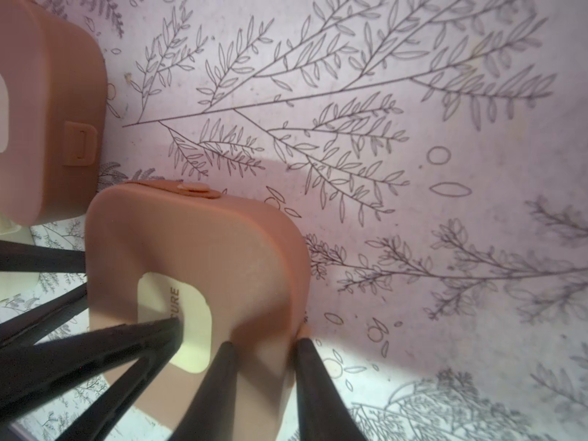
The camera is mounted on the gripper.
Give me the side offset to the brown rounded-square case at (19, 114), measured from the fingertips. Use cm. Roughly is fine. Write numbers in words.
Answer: left twelve centimetres
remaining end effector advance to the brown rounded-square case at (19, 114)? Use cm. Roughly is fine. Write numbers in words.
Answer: seven centimetres
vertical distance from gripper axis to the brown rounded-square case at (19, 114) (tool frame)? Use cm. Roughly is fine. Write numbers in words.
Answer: up eight centimetres
